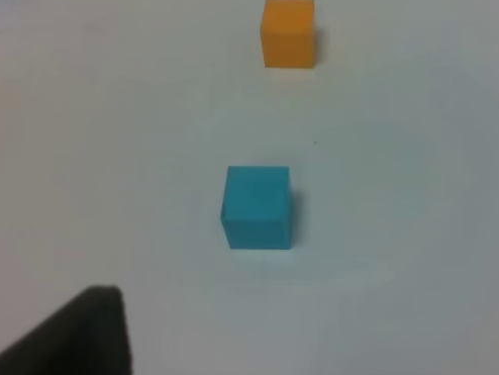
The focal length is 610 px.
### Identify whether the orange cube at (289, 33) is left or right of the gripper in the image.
left

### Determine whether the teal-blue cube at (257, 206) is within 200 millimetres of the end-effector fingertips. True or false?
false

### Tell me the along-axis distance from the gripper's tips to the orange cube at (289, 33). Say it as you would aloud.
three hundred seventy-six millimetres

